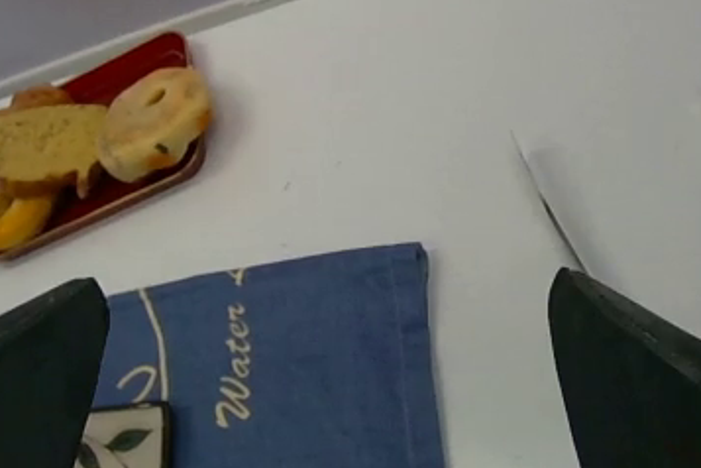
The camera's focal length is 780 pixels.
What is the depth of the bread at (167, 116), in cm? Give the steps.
Physical span ≈ 10.1 cm
Edge pixels: (99, 151), (209, 96)
Span in the image = √((209 − 99)² + (151 − 96)²) = 123 px
Distance = focal length × physical span ÷ span in the image = 780 × 10.1 ÷ 123 = 64.0 cm
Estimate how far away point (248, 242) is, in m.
0.590
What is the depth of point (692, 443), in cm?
8.7
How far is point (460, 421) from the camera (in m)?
0.465
